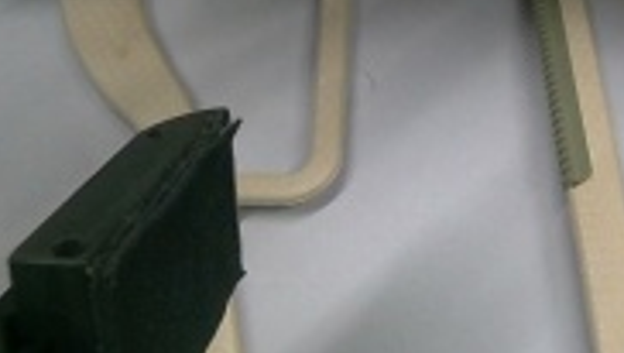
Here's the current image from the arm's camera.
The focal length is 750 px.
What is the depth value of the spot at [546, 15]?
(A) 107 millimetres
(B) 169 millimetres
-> B
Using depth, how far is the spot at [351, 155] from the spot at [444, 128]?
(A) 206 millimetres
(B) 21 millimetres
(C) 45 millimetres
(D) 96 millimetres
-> B
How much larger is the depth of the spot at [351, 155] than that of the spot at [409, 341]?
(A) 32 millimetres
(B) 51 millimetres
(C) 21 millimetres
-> C
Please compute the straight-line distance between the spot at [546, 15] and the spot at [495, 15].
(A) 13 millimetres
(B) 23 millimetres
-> A
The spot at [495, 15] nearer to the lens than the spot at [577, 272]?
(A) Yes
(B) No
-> B
